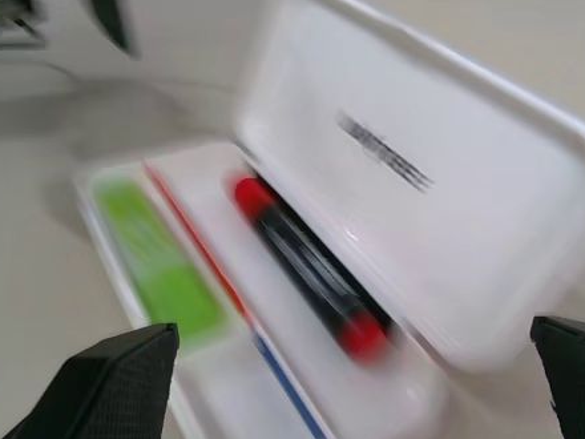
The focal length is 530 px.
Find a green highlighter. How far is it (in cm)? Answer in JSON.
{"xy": [172, 289], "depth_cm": 22.2}
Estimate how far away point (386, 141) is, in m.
0.212
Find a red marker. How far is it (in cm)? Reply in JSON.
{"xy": [355, 329], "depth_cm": 20.5}
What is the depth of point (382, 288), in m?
0.215
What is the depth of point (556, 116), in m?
0.162
